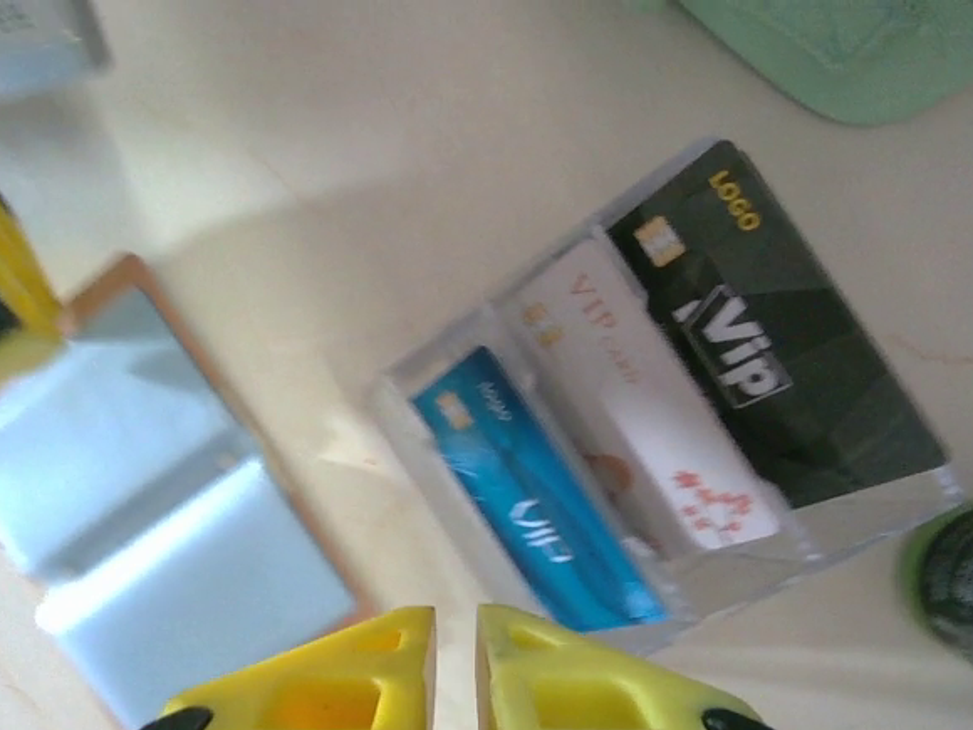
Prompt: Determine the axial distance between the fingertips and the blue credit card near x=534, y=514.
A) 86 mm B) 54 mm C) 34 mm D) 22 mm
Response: A) 86 mm

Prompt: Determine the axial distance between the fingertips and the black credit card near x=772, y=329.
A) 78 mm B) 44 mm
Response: A) 78 mm

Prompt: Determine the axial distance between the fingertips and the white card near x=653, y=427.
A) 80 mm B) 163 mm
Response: A) 80 mm

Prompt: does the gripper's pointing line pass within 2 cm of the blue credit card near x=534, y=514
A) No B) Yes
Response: A) No

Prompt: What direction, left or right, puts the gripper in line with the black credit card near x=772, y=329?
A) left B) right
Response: B) right

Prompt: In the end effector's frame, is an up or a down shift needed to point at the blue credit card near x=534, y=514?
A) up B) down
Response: B) down

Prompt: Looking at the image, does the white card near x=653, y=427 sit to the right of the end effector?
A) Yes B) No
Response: A) Yes

